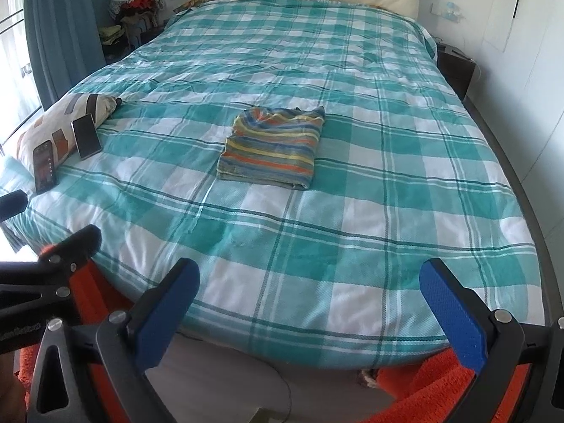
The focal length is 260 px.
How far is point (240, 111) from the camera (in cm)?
66.3
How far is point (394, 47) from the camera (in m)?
1.238
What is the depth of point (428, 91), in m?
0.845
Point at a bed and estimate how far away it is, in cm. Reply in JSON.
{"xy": [389, 232], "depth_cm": 42.0}
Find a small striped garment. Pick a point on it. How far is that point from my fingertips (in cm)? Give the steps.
Where the fingertips would meet: at (309, 255), depth: about 12.9 cm
Small striped garment: at (273, 148), depth: about 54.0 cm
Ahead = object depth - fingertip depth = 54.0 - 12.9 = 41.1 cm
Right of the fingertips: about -7.2 cm
Down from the fingertips: about -10.9 cm
Straight-line distance = sqrt(ahead^2 + right^2 + down^2) = sqrt(41.1^2 + (-7.2)^2 + (-10.9)^2) = 43.1 cm
